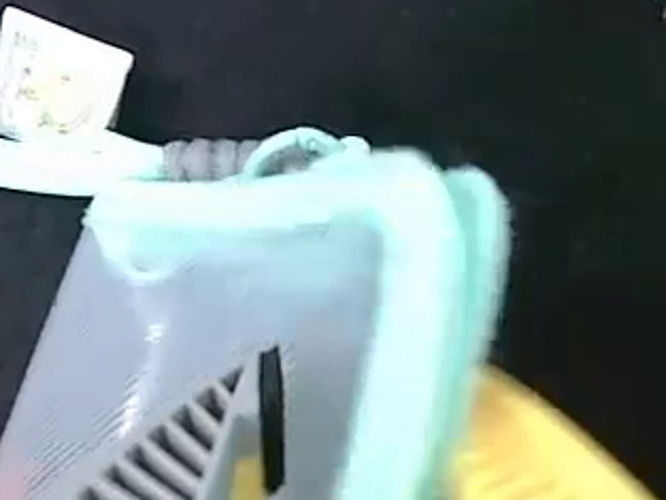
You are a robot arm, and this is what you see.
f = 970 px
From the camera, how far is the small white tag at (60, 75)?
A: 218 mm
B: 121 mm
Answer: A
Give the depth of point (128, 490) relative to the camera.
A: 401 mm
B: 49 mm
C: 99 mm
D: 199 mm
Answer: C
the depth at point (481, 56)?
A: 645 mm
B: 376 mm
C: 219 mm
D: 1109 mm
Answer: C
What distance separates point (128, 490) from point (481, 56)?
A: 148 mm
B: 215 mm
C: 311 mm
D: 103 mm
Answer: A
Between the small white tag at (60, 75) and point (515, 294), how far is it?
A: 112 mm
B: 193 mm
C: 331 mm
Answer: A
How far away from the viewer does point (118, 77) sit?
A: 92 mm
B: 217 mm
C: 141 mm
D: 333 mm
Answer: B
